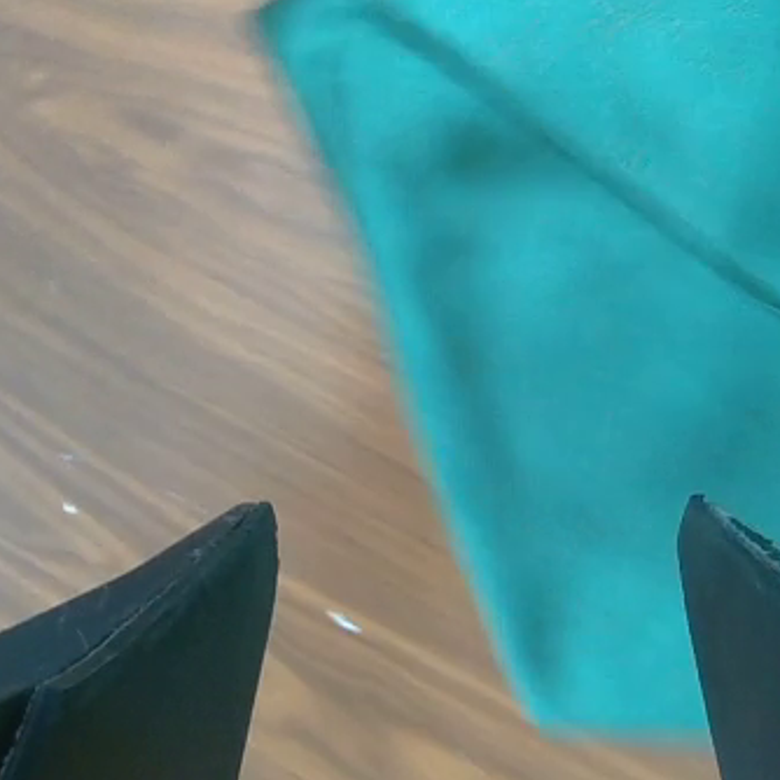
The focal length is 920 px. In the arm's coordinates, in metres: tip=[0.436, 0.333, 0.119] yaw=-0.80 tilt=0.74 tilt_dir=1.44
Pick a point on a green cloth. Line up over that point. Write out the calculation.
Green cloth: pixel (774, 159)
Going straight down, the gripper lands at: (679, 366)
Offset right in the picture ≈ 0.019 m
Offset up in the picture ≈ 0.051 m
Picture right, in the arm's axes = (cos(yaw), sin(yaw)) = (cos(-0.80), sin(-0.80)) = (0.697, -0.717)
Picture up, in the arm's axes = (-sin(yaw), cos(yaw)) = (0.717, 0.697)
Move = offset right × picture right + offset up × picture up = 0.019 × (0.697, -0.717) + 0.051 × (0.717, 0.697) = (0.050, 0.022) m
New position = tip + move = (0.436, 0.333) + (0.050, 0.022) = (0.486, 0.355) m
Length of the move = √(0.050² + 0.022²) = 0.055 m
Lined up already (within 0.02 m)? 0.055 ≥ 0.02, so no
